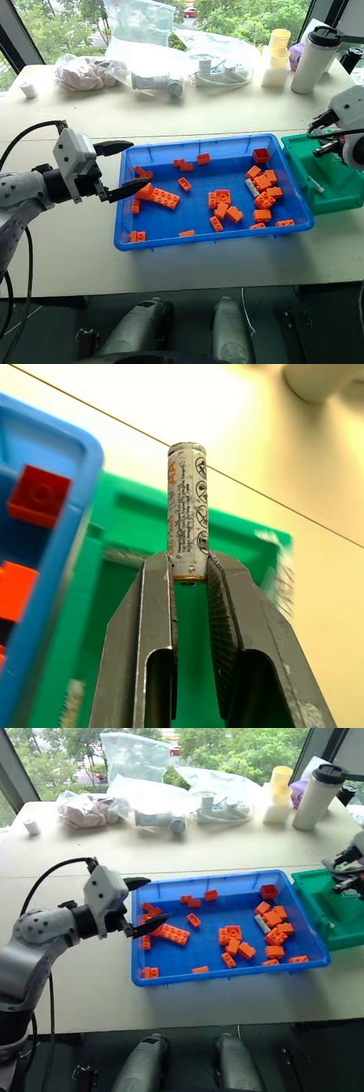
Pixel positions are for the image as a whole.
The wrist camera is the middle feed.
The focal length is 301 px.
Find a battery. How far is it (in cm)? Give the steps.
Location: (186, 512)
Endpoints: (167, 511), (208, 511)
Size in pixels = 208 - 167 = 41 px
Actual size ≈ 1.4 cm
Distance = focal length * actual size / size in pixels = 301 * 1.4 / 41 = 10.3 cm
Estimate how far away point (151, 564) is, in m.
0.083
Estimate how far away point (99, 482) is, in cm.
14.4
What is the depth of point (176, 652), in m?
0.058
